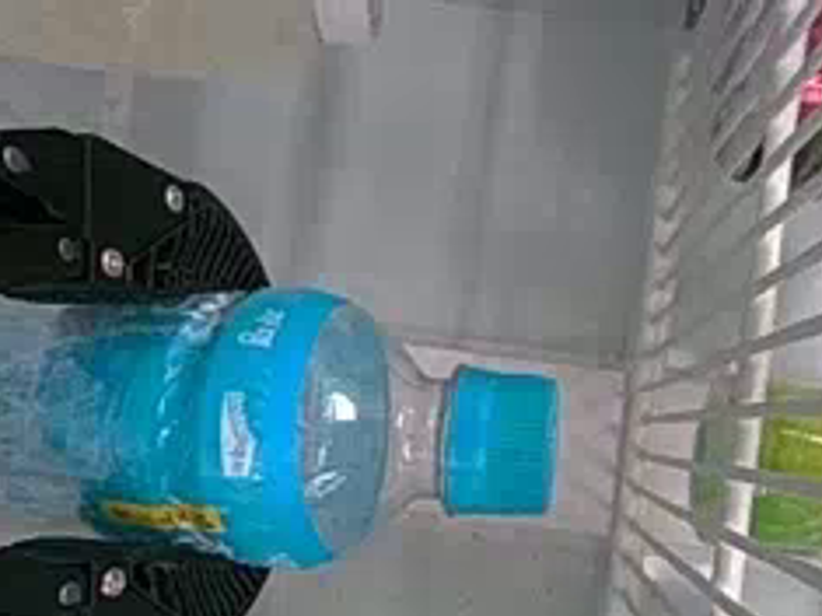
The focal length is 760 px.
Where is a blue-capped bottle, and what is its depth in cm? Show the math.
Pixel: (236, 428)
Edge pixels: (220, 299), (220, 551)
Span in pixels = 551 - 299 = 252 px
True span ≈ 5.1 cm
Distance from the camera = focal length * true span / span in pixels = 760 * 5.1 / 252 = 15.4 cm
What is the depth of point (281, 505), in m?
0.147
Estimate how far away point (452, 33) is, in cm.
39.7
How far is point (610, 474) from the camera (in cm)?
38.5
